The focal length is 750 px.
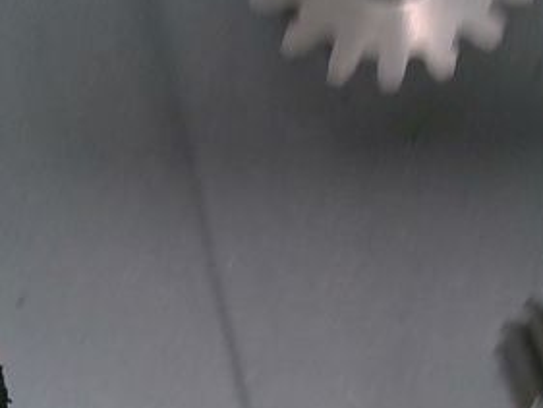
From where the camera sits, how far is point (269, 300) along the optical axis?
0.551ft

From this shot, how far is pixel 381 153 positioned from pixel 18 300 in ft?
0.28

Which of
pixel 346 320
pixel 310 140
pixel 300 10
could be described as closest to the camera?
pixel 300 10

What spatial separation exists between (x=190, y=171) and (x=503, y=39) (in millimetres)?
63

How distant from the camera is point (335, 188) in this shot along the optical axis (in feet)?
0.49

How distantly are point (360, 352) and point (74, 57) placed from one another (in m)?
0.10

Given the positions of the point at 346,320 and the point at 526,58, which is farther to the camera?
the point at 346,320

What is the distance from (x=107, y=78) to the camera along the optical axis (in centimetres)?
13.5

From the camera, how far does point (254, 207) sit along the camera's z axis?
0.500ft

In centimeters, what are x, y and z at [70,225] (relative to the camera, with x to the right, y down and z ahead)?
(-4.1, 0.4, 15.5)

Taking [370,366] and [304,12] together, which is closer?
[304,12]

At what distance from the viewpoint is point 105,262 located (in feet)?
0.53

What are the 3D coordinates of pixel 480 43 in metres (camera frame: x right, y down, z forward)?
(0.037, -0.028, 0.131)

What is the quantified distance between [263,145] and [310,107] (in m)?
0.01

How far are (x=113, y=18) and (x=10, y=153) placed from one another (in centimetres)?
3.5

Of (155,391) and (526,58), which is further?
(155,391)

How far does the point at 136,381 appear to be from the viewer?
184 mm

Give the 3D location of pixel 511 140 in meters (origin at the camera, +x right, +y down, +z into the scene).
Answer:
(0.046, -0.012, 0.144)

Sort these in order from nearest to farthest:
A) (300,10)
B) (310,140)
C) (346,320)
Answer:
(300,10)
(310,140)
(346,320)

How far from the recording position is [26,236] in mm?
156

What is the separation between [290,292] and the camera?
0.17m

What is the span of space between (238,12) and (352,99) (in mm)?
26

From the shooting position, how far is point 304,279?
6.48 inches
